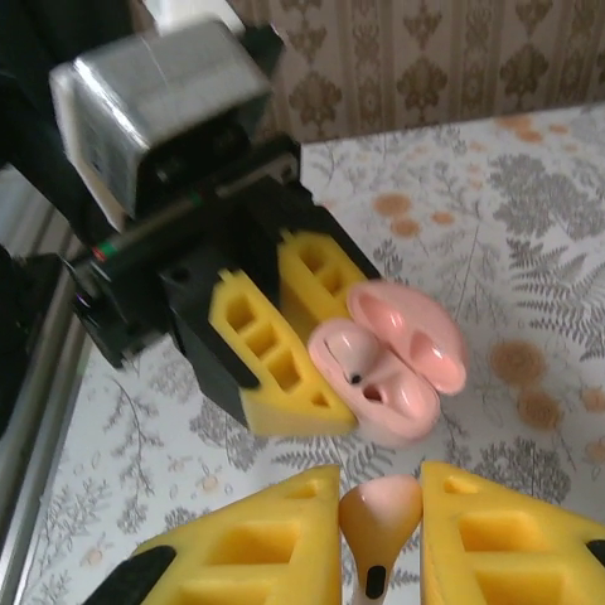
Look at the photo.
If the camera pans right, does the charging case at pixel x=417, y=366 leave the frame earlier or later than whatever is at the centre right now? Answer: later
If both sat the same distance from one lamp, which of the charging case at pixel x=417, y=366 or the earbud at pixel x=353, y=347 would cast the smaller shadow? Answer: the earbud
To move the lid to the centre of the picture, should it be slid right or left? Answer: left
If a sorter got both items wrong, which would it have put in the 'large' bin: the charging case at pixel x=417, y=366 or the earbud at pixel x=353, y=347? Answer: the earbud
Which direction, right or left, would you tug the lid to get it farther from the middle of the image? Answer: right
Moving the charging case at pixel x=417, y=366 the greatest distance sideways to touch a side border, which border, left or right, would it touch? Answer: left
